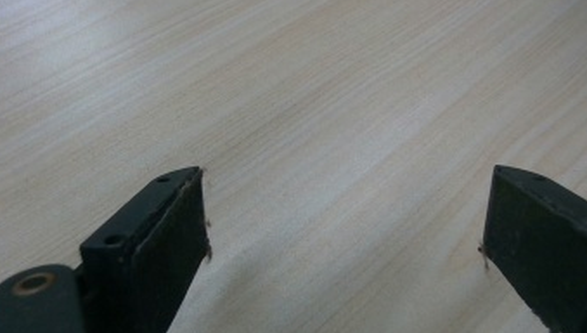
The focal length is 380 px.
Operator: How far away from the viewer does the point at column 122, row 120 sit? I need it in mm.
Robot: 153 mm
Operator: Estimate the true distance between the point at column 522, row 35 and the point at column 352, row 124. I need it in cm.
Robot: 10.0 cm
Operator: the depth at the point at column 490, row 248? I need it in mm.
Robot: 92 mm
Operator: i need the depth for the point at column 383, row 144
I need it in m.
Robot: 0.145 m
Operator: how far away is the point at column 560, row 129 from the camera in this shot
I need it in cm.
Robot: 14.6 cm
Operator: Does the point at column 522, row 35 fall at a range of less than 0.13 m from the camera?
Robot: No
